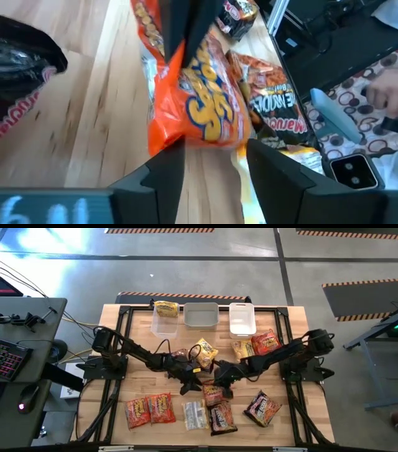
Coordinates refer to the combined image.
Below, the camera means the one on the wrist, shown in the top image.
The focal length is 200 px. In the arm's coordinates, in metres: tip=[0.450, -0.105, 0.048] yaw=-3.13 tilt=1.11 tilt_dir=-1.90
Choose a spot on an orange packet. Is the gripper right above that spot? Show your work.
Orange packet: pixel (202, 99)
Spot straight below the gripper: (171, 179)
Error right in the picture: about -0.012 m (measured parallel to the ground, though from here the point appears right of the landing spot)
Error up in the picture: about 0.029 m
Picture right, in the arm's axes = (cos(yaw), sin(yaw)) = (cos(-3.13), sin(-3.13)) = (-1.000, -0.012)
Picture up, in the arm's axes = (-sin(yaw), cos(yaw)) = (0.012, -1.000)
Move = error right * picture right + error up * picture up = -0.012 * (-1.000, -0.012) + 0.029 * (0.012, -1.000) = (0.012, -0.029) m
New position = tip + move = (0.450, -0.105) + (0.012, -0.029) = (0.462, -0.134) m
Length of the move = sqrt(0.012^2 + (-0.029)^2) = 0.031 m
Lined up (within 0.02 m)? 0.031 >= 0.02, so no
